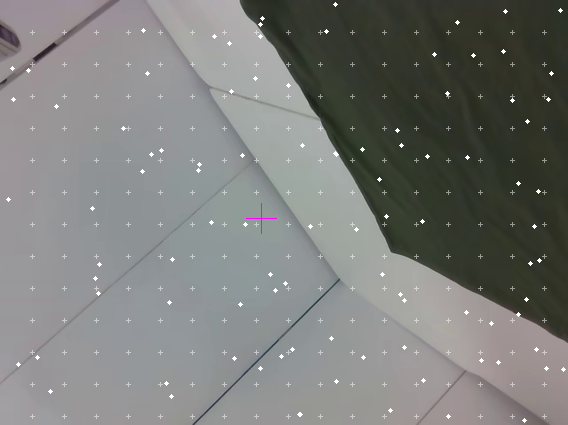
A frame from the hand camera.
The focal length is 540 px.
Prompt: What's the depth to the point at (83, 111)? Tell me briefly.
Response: The point at (83, 111) sits about 0.886 metres away.

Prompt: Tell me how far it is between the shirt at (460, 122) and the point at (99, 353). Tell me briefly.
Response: They're about 0.828 metres apart.

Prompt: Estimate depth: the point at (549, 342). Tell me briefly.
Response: Around 0.602 metres.

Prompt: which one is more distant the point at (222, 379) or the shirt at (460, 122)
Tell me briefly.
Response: The point at (222, 379) is further.

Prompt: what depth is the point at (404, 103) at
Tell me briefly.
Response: Looks like 0.476 metres.

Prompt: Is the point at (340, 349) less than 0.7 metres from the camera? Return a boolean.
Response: False

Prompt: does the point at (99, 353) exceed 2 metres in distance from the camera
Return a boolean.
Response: False

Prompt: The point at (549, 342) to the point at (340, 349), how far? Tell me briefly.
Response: I get 0.581 metres.

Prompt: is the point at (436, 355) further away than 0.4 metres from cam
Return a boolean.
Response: True

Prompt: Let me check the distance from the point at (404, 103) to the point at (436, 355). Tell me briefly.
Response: approx 0.671 metres

